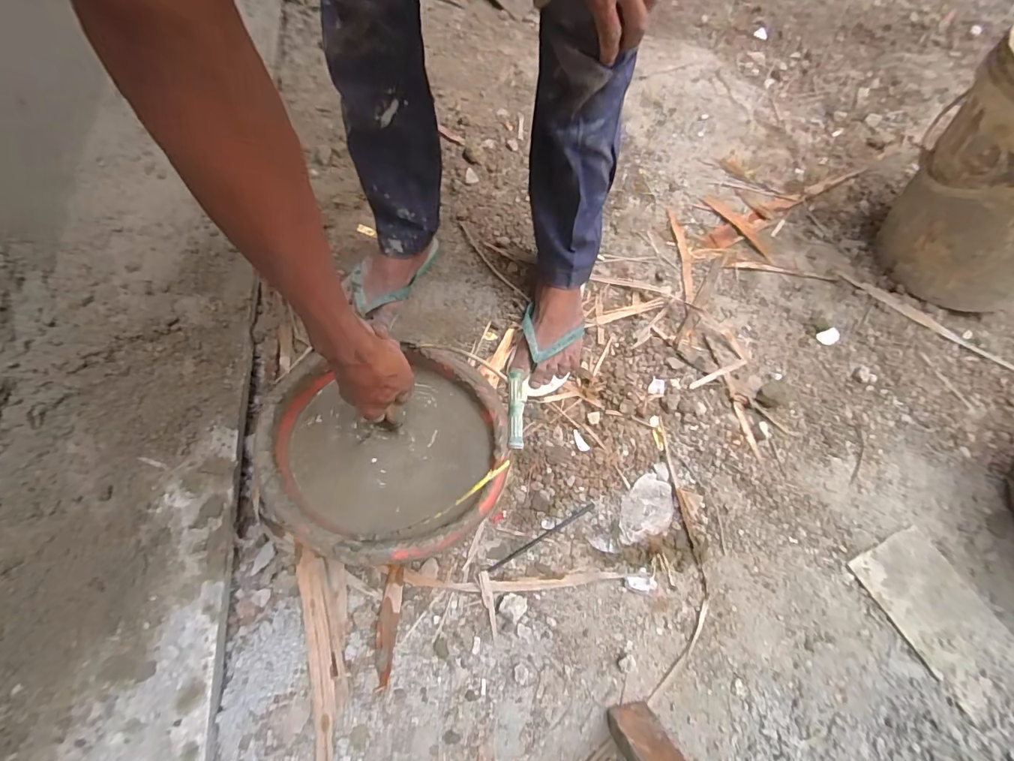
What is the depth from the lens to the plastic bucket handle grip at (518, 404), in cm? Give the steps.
Edges: (518, 368), (513, 449)
Real size parallel to the image plane ≈ 7.9 cm
Apparent size = √((518 - 513)² + (449 - 368)²) = 81 px
Focal length ≈ 460 px
Depth = focal length · real size / apparent size = 460 · 7.9 / 81 = 44.9 cm
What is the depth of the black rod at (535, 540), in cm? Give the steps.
Edges: (488, 571), (594, 505)
Real size parallel to the image plane ≈ 19.2 cm
Apparent size = √((594 - 488)² + (571 - 505)²) = 125 px
Depth = focal length · real size / apparent size = 460 · 19.2 / 125 = 70.7 cm
